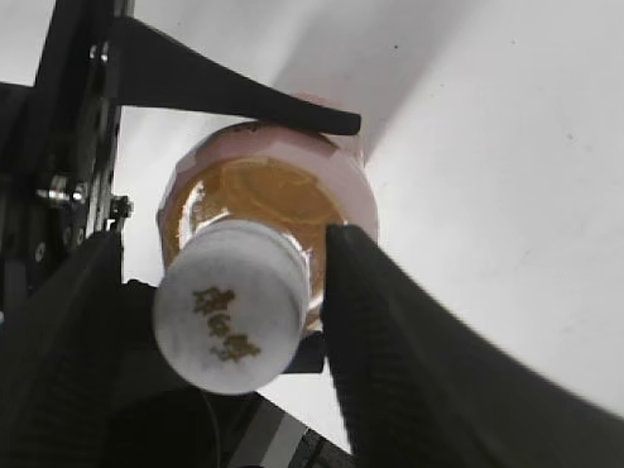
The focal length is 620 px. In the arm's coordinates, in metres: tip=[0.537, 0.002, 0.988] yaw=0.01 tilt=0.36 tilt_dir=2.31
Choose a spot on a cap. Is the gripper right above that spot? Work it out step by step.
Cap: at (230, 321)
Spot straight below the gripper: (224, 275)
Gap right in the image ≈ 0.002 m
Gap up in the image ≈ -0.007 m
Image right, in the arm's axes = (cos(yaw), sin(yaw)) = (cos(0.01), sin(0.01)) = (1.000, 0.010)
Image up, in the arm's axes = (-sin(yaw), cos(yaw)) = (-0.010, 1.000)
Move = gap right × image right + gap up × image up = 0.002 × (1.000, 0.010) + (-0.007) × (-0.010, 1.000) = (0.002, -0.007) m
Goal = tip + move = (0.537, 0.002) + (0.002, -0.007) = (0.539, -0.005) m
Distance to move = √(0.002² + (-0.007)²) = 0.007 m
Lined up (within 0.02 m)? 0.007 < 0.02, so yes
